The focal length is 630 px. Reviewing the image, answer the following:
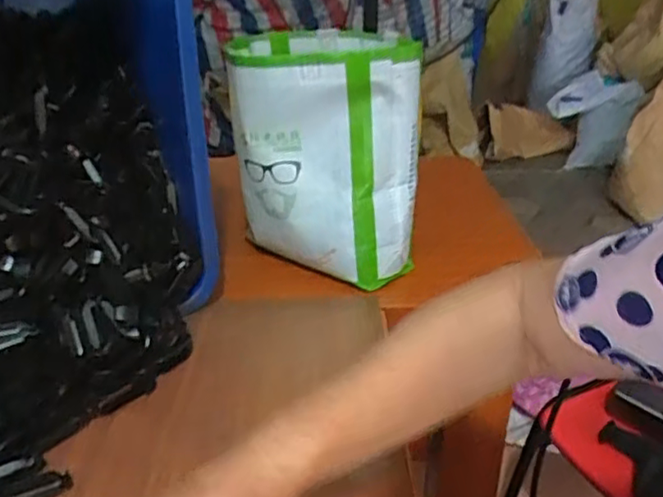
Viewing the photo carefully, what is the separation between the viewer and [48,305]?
578 millimetres

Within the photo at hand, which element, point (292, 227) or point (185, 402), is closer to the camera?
point (185, 402)

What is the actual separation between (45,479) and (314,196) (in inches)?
15.05

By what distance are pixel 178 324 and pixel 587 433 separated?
27.45 inches

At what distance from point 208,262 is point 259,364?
120 mm

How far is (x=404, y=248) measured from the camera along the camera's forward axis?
28.47 inches

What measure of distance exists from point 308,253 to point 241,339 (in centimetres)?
14.5

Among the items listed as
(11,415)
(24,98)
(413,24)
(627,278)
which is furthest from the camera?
(413,24)

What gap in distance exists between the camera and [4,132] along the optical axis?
2.118 feet

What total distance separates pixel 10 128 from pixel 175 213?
18.6 centimetres

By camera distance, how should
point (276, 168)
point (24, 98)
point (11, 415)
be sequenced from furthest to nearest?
point (276, 168) → point (24, 98) → point (11, 415)

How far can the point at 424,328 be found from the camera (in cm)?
38.8

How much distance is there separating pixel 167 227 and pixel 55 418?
0.726 ft

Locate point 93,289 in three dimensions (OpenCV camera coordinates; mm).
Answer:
(-221, 38, 585)

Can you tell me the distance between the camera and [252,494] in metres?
0.299

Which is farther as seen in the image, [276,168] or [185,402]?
[276,168]

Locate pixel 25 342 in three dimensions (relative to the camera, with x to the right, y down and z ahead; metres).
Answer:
(-0.267, 0.082, 0.551)

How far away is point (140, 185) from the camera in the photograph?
670 millimetres

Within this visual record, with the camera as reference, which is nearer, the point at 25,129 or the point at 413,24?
the point at 25,129

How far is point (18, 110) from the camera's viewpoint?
615mm

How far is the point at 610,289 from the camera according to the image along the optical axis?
33.3 centimetres

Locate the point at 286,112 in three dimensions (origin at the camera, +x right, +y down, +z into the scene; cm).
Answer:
(-4.7, -14.2, 66.0)

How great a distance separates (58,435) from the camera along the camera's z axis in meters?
0.479
